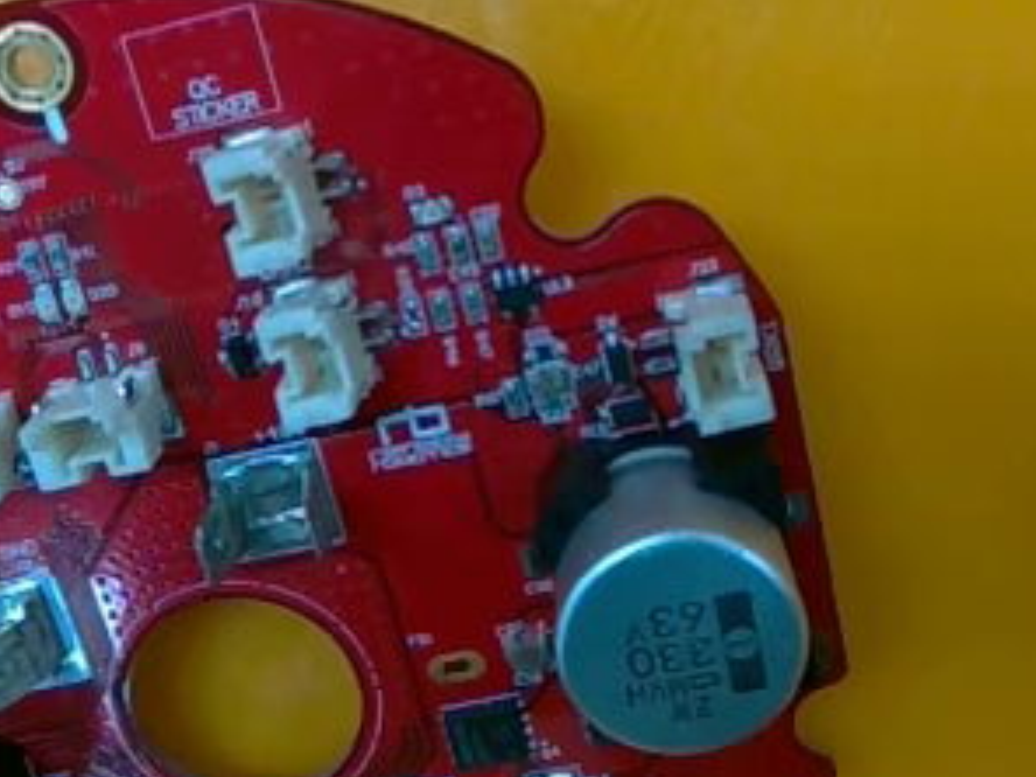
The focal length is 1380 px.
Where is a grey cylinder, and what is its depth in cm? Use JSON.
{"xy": [663, 607], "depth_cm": 8.9}
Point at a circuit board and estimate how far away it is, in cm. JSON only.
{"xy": [82, 320], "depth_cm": 9.7}
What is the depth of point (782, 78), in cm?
10.4
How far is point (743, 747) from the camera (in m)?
0.106
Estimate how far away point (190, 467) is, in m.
0.100
